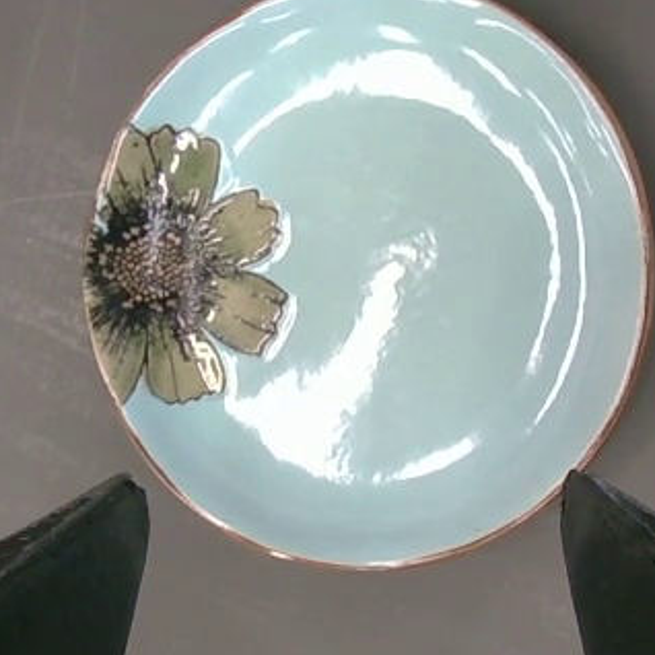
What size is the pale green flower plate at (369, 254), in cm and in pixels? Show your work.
Physical size ~ 19.3 cm
Opposite edges: (242, 15), (500, 531)
Apparent size = sqrt((500 - 242)**2 + (531 - 15)**2) = 577 px
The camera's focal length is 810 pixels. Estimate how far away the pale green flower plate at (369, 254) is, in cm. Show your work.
Depth = focal length * physical size / apparent size = 810 * 19.3 / 577 = 27.1 cm
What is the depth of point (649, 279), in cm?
25.0
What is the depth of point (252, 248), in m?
0.293
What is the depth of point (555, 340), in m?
0.269
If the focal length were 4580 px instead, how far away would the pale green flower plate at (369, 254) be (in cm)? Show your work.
Depth = focal length * physical size / apparent size = 4580 * 19.3 / 577 = 153.2 cm
